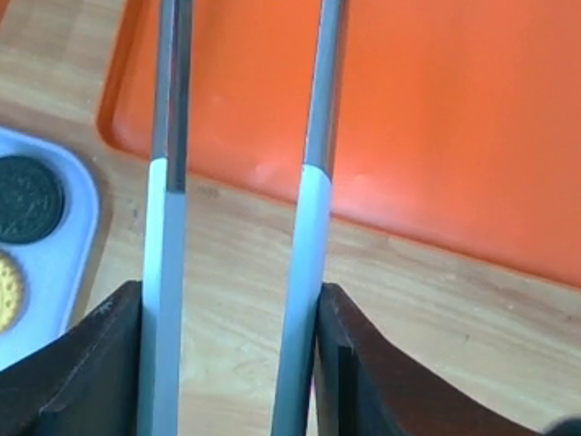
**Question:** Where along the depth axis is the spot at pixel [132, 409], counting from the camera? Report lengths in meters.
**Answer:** Its depth is about 0.118 meters.

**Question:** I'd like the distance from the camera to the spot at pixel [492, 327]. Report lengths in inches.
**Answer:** 15.2 inches from the camera.

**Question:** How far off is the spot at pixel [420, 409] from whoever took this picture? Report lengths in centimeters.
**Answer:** The camera is 8.1 centimeters from the spot at pixel [420, 409].

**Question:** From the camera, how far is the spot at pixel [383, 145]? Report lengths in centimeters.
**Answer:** 38.2 centimeters or so.

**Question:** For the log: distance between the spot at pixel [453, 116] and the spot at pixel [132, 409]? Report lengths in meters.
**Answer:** 0.305 meters or so.

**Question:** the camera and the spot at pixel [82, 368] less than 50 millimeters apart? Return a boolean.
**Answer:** false

